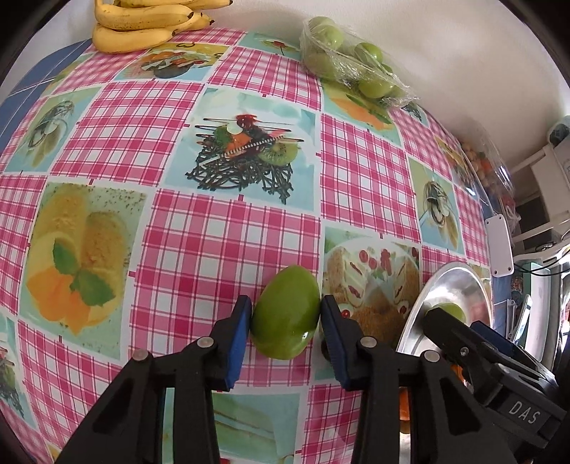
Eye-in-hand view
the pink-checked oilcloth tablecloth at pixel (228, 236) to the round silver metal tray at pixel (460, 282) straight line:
0.247 meters
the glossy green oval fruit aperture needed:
0.036 meters
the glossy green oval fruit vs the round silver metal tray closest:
the glossy green oval fruit
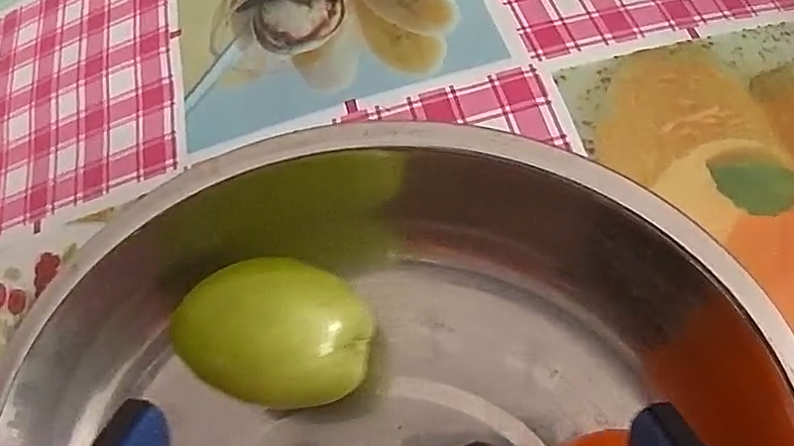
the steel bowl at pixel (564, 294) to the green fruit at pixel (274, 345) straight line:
0.078 meters
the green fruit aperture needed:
0.053 meters
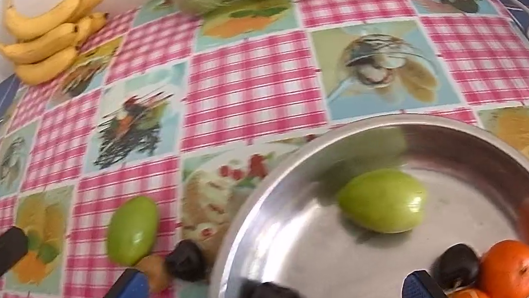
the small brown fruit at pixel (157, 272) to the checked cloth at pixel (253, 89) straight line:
0.174 meters
